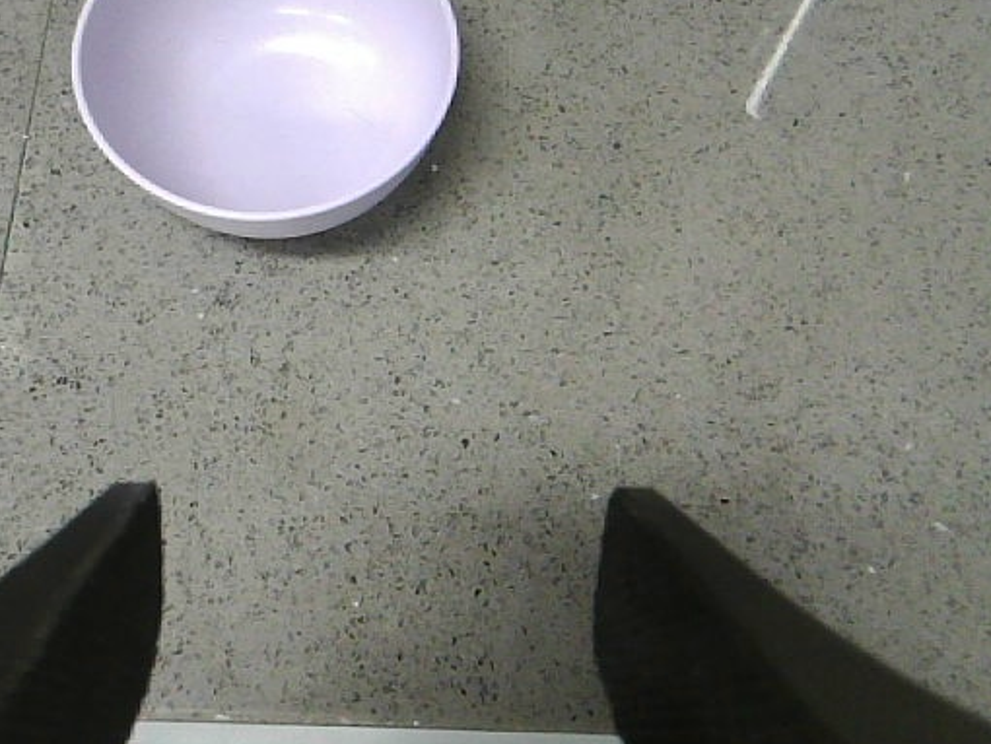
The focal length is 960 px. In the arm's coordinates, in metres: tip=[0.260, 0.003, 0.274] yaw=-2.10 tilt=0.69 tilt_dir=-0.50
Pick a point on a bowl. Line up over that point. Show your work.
Bowl: at (265, 45)
Going straight down, the gripper lands at: (384, 606)
Error right in the picture ~ -0.050 m
Error up in the picture ~ 0.212 m
Picture right, in the arm's axes = (cos(yaw), sin(yaw)) = (cos(-2.10), sin(-2.10)) = (-0.505, -0.863)
Picture up, in the arm's axes = (-sin(yaw), cos(yaw)) = (0.863, -0.505)
Move = error right * picture right + error up * picture up = -0.050 * (-0.505, -0.863) + 0.212 * (0.863, -0.505) = (0.208, -0.064) m
Target = tip + move = (0.260, 0.003) + (0.208, -0.064) = (0.468, -0.061) m
Length of the move = sqrt(0.208**2 + (-0.064)**2) = 0.218 m
Already lined up (within 0.02 m)? 0.218 >= 0.02, so no
